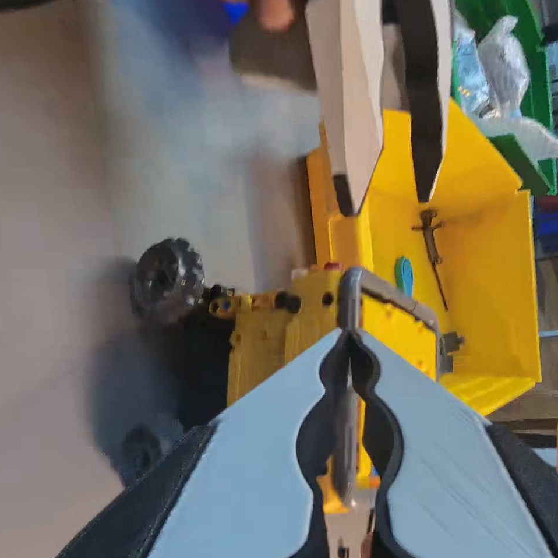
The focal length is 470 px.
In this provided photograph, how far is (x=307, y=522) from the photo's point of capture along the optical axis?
68 mm

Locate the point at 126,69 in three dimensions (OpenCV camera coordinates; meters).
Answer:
(-0.067, -0.092, 0.264)

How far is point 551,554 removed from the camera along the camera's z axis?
0.06 m

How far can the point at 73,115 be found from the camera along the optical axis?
23.7 cm

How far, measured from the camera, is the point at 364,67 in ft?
0.54

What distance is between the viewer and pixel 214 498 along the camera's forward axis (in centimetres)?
7.5

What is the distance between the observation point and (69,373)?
0.21m

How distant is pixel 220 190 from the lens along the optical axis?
11.63 inches

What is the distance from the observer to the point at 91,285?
0.734 feet

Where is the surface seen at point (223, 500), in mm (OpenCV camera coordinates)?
(-9, 37, 75)

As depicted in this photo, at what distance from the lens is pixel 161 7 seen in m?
0.29

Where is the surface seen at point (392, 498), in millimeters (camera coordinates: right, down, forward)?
(19, 37, 71)
